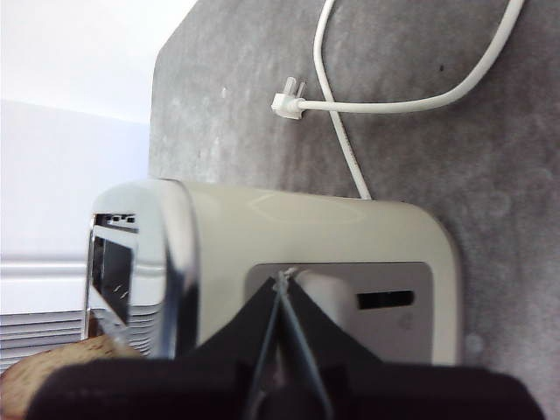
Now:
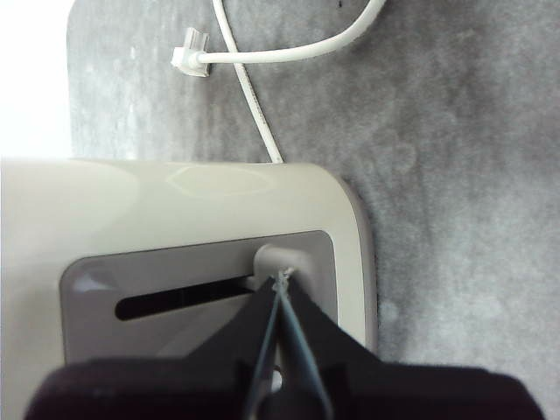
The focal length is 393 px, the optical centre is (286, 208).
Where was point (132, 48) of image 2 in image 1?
[223, 88]
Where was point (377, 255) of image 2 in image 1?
[465, 291]
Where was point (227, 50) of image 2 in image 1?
[323, 98]
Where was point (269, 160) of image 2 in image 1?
[357, 196]
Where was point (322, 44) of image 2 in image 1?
[422, 101]
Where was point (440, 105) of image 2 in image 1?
[537, 162]
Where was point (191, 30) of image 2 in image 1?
[291, 79]
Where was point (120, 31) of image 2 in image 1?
[213, 72]
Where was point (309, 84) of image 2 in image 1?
[404, 133]
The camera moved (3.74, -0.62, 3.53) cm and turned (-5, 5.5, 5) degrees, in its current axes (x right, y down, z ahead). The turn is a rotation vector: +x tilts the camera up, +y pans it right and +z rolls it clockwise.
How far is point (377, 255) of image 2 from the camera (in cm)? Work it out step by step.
Same point in image 1: (465, 291)
Lens distortion: small
Without the rotation = (465, 291) rotated by (5, -5.5, -5) degrees = (424, 240)
Disparity in x = 424 - 377 = 47 px
Pixels from centre = 424 - 286 = 138 px
Depth = (focal length * move right - pixels from centre * move ahead) / disparity = (393 * 3.74 - 138 * 3.53) / 47 = (1469.82 - 487.14) / 47 = 982.68 / 47 = 20.9 cm
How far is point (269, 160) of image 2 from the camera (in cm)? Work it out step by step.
Same point in image 1: (357, 196)
Lens distortion: small
Without the rotation = (357, 196) rotated by (5, -5.5, -5) degrees = (316, 157)
Disparity in x = 316 - 269 = 47 px
Pixels from centre = 316 - 286 = 30 px
Depth = (focal length * move right - pixels from centre * move ahead) / disparity = (393 * 3.74 - 30 * 3.53) / 47 = (1469.82 - 105.9) / 47 = 1363.92 / 47 = 29.0 cm
